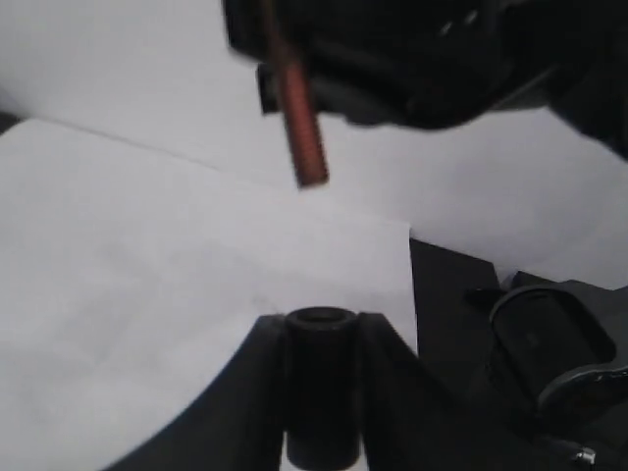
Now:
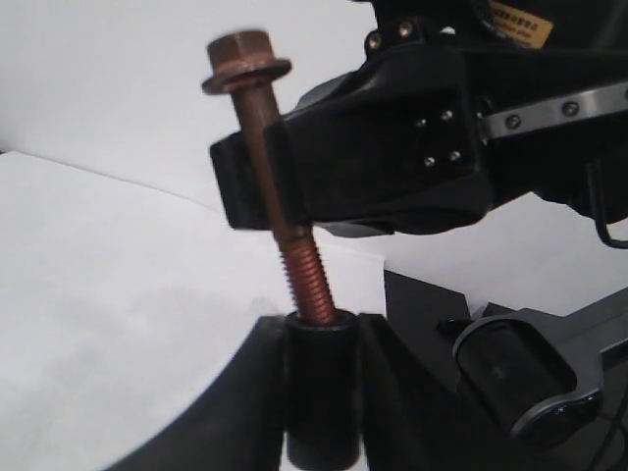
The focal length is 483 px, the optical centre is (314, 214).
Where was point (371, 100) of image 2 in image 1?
moved
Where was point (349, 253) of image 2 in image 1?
[373, 221]
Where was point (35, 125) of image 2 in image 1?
[53, 90]
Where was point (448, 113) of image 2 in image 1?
moved
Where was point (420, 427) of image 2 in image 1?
on the gripper
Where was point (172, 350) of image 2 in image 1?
[195, 317]
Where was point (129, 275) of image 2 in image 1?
[150, 242]
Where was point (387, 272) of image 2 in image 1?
[413, 241]
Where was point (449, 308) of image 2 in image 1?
[479, 278]
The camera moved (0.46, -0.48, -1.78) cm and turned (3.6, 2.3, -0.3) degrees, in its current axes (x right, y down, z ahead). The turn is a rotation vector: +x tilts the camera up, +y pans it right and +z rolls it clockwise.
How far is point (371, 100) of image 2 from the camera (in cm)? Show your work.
In image 1: it moved, so can't triangulate
Estimated depth ≈ 13.9 cm
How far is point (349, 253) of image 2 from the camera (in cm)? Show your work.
In image 1: (373, 221)
Lens distortion: small
Corrected for the turn = (373, 221) rotated by (-3.6, -2.3, 0.3) degrees = (353, 252)
Disparity in x = 353 - 349 = 4 px, too small to triangulate
Estimated depth ≈ 73.4 cm
